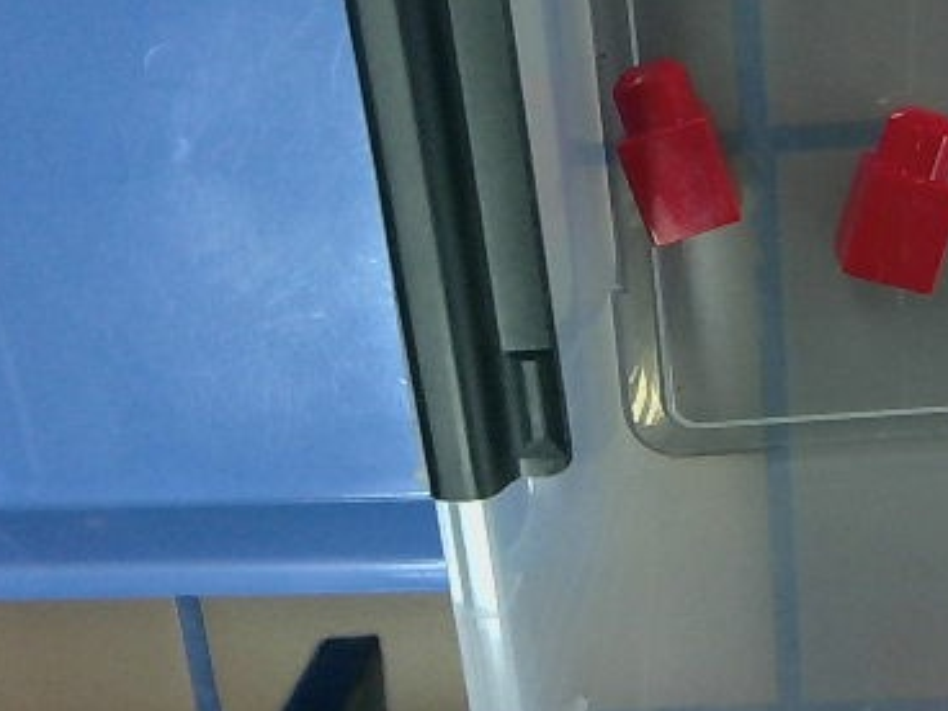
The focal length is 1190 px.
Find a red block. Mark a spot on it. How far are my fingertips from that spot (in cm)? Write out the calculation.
Where the fingertips would meet: pixel (743, 654), depth ≈ 16.0 cm
Red block: pixel (905, 202), depth ≈ 38.4 cm
Ahead = object depth - fingertip depth = 38.4 - 16.0 = 22.4 cm
Right of the fingertips ≈ 6.9 cm
Down from the fingertips ≈ -6.5 cm
Total distance = √(ahead² + right² + down²) = √(22.4² + 6.9² + (-6.5)²) = 24.3 cm
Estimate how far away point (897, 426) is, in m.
0.444
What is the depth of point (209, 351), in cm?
44.9
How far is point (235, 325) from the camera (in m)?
0.446
